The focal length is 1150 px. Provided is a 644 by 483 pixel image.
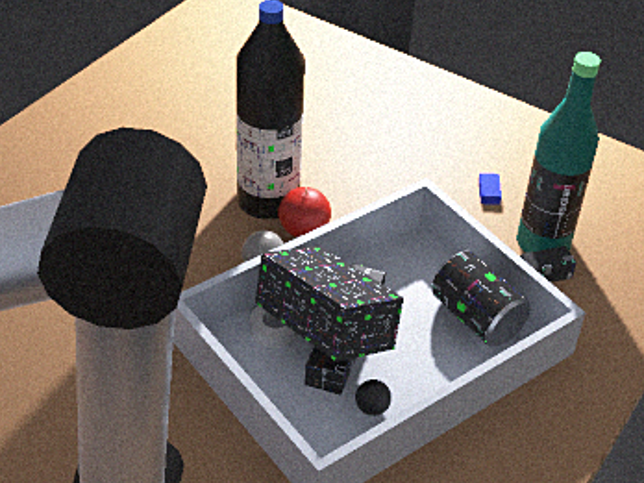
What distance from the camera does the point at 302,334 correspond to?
4.438 feet

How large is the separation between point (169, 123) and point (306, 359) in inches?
19.90

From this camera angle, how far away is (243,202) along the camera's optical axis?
1.58 meters

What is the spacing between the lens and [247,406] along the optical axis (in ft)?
4.24

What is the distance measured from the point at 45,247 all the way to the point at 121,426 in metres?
0.20

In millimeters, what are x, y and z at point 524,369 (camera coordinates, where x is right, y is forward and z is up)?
(242, 1365, -153)

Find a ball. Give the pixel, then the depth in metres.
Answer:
[372,396], 1.314 metres

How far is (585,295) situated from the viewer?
150.4 centimetres

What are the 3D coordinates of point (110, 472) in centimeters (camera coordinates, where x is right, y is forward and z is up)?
(-16.8, 91.8, -18.4)

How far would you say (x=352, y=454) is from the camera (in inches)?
48.06

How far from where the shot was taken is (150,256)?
2.382ft

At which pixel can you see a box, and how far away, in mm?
[552,263], 1499 mm

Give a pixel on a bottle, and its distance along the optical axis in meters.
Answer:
[269, 113], 1.460 meters

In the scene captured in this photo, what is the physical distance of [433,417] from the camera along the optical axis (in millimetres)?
1290

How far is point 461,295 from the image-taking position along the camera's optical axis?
55.53 inches
